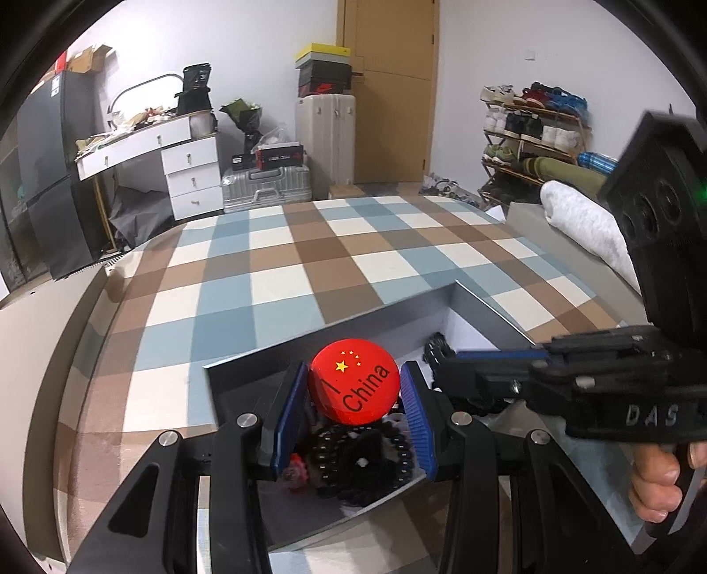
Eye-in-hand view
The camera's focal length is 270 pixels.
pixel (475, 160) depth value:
171 centimeters
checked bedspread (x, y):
(309, 247)
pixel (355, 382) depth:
12 centimeters
